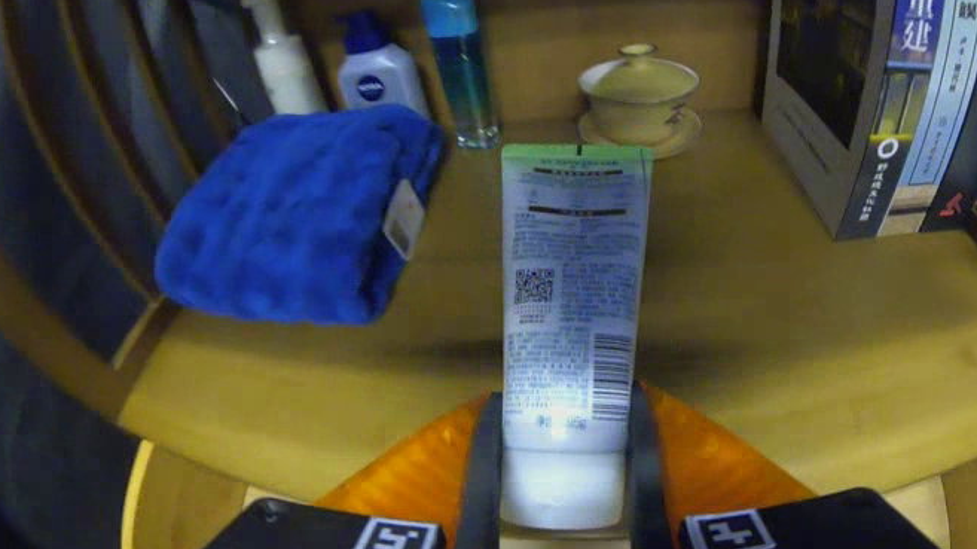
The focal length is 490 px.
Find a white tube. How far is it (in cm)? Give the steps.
Position in the image: (574, 186)
Opposite edges: (506, 336), (634, 336)
Size in pixels = 634 - 506 = 128 px
True size: about 3.2 cm
Distance = focal length * true size / size in pixels = 490 * 3.2 / 128 = 12.2 cm
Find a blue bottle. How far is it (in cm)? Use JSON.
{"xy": [449, 8], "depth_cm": 33.2}
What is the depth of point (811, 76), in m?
0.269
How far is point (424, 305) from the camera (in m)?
0.265
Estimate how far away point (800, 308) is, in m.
0.230
